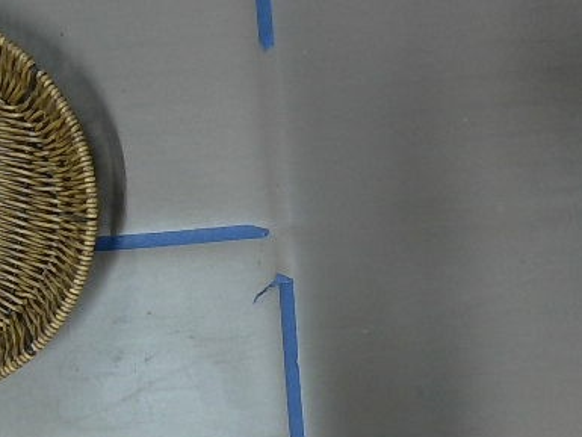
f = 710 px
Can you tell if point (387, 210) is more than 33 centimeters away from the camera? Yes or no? Yes.
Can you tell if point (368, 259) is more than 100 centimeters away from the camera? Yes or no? No.
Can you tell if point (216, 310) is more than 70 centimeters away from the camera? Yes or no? No.
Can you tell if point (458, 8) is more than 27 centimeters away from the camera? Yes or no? Yes.
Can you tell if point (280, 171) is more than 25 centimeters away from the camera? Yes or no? Yes.
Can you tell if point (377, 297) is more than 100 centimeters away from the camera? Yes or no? No.
